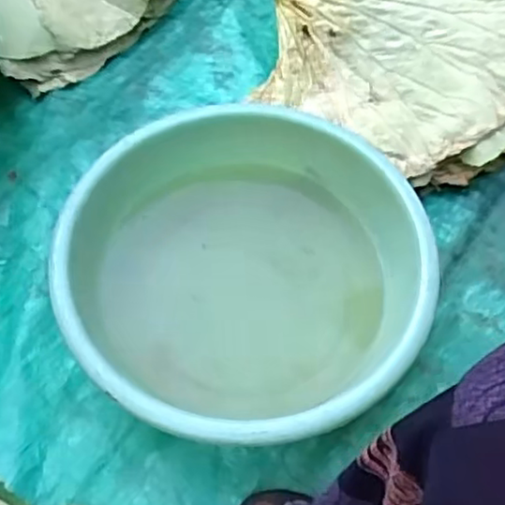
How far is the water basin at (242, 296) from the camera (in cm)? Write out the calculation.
Opposite edges: (47, 274), (440, 274)
Actual size ~ 37.6 cm
Apparent size = 440 - 47 = 393 px
Focal length ~ 660 px
Distance = focal length * actual size / apparent size = 660 * 37.6 / 393 = 63.1 cm
